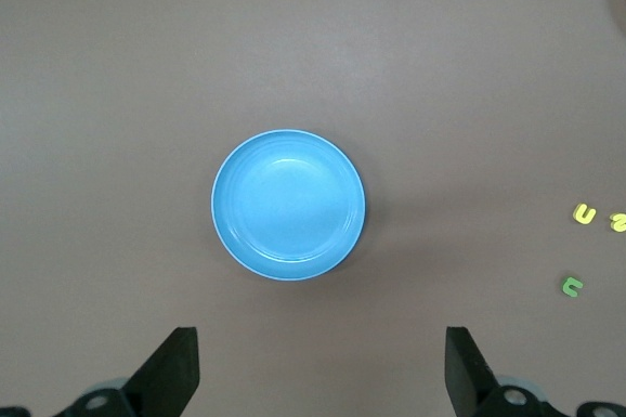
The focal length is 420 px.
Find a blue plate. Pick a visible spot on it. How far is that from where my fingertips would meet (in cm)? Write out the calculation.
Where the fingertips would meet: at (323, 335), depth ≈ 16.4 cm
Blue plate: at (287, 191), depth ≈ 55.5 cm
Ahead = object depth - fingertip depth = 55.5 - 16.4 = 39.1 cm
Right of the fingertips ≈ -7.2 cm
Down from the fingertips ≈ -4.4 cm
Straight-line distance = sqrt(ahead^2 + right^2 + down^2) = sqrt(39.1^2 + (-7.2)^2 + (-4.4)^2) = 40.0 cm
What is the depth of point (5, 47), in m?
0.535
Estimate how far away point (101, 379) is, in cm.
59.4
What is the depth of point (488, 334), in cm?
58.3
